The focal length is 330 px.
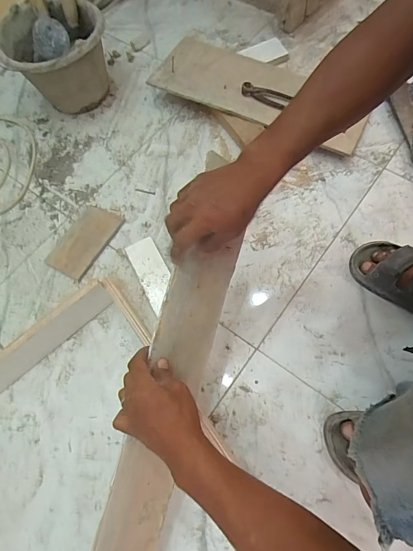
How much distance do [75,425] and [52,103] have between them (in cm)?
74.5

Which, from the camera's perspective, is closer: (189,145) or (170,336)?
(170,336)

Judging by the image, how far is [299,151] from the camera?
0.356 m

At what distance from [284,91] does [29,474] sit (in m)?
0.923

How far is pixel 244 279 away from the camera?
2.130ft

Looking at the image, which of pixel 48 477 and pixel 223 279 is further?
pixel 48 477

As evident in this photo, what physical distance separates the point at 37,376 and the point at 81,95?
635mm

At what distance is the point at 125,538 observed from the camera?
1.298 ft

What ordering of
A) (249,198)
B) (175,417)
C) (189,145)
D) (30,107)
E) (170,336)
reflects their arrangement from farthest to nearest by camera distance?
(30,107)
(189,145)
(170,336)
(249,198)
(175,417)

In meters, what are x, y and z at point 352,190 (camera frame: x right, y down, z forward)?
(0.319, -0.183, 0.704)

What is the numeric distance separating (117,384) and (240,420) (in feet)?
0.749

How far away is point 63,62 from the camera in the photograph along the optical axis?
0.735 m

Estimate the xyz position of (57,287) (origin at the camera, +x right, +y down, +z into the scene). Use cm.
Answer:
(-29.4, 2.8, 68.8)

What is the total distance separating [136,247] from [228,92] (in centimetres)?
42.0

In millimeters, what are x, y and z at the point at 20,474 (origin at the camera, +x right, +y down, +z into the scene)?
(-303, 329, 554)

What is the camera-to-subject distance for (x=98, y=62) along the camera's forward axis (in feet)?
2.642

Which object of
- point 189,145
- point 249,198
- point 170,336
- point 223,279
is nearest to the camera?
point 249,198

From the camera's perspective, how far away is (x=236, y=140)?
2.524ft

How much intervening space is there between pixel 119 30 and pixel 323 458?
45.04 inches

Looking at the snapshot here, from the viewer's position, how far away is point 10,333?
66.3 cm

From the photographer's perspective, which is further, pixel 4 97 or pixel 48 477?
pixel 4 97

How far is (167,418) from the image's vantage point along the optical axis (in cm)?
33.5

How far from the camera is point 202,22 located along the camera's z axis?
3.147ft
